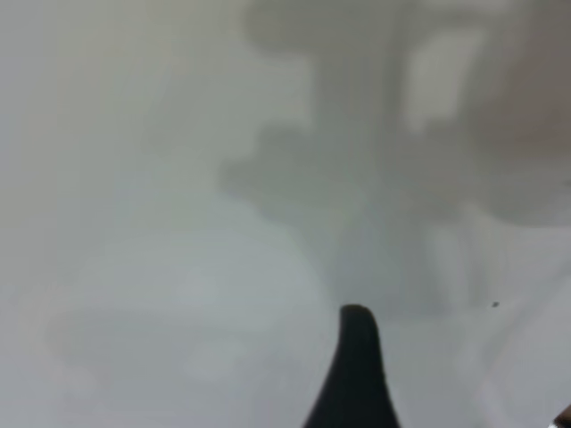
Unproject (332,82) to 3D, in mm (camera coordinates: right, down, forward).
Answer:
(22, -76, 301)

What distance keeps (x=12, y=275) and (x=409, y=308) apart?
250 millimetres

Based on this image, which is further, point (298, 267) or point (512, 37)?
point (298, 267)

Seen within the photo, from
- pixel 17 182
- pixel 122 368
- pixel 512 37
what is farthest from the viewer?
pixel 122 368

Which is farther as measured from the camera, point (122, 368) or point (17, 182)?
point (122, 368)

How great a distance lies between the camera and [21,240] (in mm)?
340

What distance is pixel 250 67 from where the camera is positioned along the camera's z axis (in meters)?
0.30

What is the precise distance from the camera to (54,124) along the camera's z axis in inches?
12.41

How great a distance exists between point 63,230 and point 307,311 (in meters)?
0.16

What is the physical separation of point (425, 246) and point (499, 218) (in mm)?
45

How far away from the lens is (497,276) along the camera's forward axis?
33.4 centimetres

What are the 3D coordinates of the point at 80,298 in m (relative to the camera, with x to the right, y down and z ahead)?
(-0.135, 0.050, 0.352)

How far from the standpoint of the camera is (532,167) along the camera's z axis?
31.2cm

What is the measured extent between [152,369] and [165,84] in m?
0.19

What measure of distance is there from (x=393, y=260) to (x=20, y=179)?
22.8 centimetres

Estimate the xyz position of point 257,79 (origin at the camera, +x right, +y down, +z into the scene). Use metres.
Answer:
(-0.019, -0.078, 0.303)

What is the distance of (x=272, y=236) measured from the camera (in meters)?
0.33

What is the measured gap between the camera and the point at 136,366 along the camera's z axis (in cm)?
36.7

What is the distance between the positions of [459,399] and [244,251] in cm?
17.4

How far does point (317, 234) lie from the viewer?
0.33 m

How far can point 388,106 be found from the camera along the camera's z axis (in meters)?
0.30

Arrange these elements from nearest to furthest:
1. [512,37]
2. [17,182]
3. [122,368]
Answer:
[512,37], [17,182], [122,368]

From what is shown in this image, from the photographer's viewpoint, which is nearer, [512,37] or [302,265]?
[512,37]
